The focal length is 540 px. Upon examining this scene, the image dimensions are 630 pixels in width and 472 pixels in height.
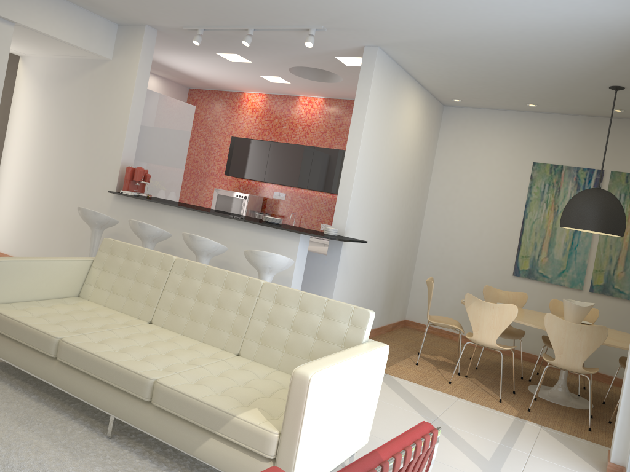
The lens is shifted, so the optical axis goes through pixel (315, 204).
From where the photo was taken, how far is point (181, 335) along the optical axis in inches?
144

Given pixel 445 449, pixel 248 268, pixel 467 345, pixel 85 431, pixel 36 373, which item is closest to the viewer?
pixel 85 431

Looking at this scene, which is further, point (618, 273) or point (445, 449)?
point (618, 273)

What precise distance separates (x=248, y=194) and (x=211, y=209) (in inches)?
101

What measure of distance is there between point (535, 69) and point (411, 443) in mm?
4675

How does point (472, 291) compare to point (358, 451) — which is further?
point (472, 291)

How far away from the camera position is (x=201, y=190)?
976 cm

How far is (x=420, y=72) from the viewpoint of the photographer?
6265 millimetres

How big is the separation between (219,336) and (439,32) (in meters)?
3.24

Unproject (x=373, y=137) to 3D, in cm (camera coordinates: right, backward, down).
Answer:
(63, -583, -71)

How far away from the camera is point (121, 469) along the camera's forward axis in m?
2.71

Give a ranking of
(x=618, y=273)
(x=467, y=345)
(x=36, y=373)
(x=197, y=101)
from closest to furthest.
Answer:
(x=36, y=373) → (x=618, y=273) → (x=467, y=345) → (x=197, y=101)

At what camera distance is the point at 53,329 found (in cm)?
334

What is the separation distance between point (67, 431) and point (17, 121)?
5651mm

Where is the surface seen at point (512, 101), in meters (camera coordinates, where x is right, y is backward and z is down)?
(2.48, -6.85, -1.29)

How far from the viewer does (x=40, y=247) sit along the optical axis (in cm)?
690

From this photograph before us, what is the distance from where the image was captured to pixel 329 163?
8155mm

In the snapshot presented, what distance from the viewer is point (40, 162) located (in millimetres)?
7061

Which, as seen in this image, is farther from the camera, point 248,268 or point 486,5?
point 248,268

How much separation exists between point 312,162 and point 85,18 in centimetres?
364

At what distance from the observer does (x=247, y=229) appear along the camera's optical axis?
540 cm

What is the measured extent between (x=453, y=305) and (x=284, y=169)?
3.24 metres

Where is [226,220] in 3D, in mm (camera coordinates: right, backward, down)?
(-896, -5530, 167)
